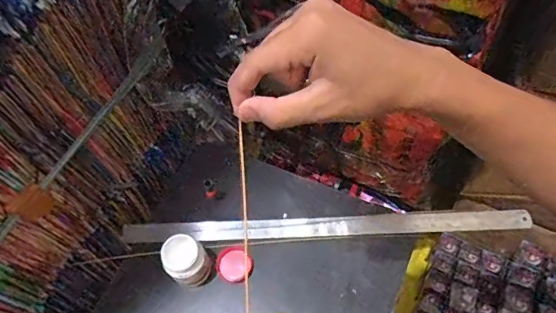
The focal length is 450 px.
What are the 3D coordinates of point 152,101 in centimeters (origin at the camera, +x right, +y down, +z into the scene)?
(-22.1, -9.7, 79.0)

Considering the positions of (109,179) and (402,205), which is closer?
(109,179)

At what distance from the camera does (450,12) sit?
21.03 inches

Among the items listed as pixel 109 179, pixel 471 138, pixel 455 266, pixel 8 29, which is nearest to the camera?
pixel 471 138

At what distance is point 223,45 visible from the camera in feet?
3.051

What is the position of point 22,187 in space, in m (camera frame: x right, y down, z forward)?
(-0.342, 0.042, 0.601)

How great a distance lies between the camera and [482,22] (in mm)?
538

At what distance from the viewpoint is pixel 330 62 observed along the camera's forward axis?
28.2 cm

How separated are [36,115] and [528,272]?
3.634 feet

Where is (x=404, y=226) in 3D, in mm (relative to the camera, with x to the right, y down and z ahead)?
(193, 107, 686)

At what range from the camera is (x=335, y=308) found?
2.079 feet

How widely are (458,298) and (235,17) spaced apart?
868 mm

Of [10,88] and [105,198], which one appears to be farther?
[105,198]

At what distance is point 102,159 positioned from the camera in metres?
0.721

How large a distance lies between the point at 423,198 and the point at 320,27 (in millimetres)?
848

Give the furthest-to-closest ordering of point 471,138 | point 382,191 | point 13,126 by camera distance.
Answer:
point 382,191 > point 13,126 > point 471,138

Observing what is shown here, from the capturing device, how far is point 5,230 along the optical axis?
23.62 inches

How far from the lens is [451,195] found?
1011 mm

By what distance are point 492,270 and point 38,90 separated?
1173 millimetres

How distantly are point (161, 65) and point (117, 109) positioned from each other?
0.396 ft

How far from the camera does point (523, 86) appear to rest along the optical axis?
2.705ft

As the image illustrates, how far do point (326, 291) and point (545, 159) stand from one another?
0.389 meters

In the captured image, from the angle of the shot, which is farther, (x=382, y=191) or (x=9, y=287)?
(x=382, y=191)
